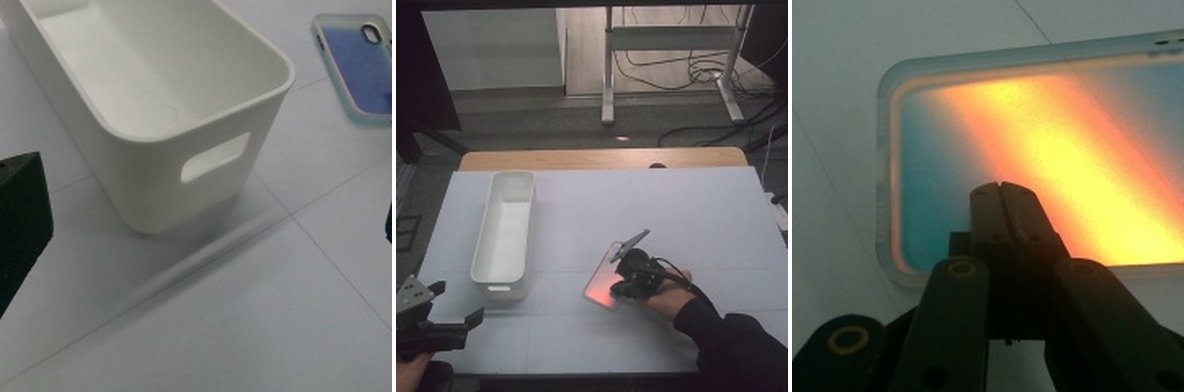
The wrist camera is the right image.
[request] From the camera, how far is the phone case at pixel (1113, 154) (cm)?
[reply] I'd estimate 11.6 centimeters.
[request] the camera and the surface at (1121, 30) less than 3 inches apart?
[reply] nope
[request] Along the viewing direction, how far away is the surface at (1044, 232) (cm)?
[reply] It's 7.8 centimeters away.
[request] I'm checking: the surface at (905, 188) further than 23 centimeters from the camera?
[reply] nope
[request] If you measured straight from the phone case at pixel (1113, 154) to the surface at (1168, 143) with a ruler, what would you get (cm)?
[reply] About 1.7 centimeters.
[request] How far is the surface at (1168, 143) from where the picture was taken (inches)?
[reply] Close to 4.5 inches.
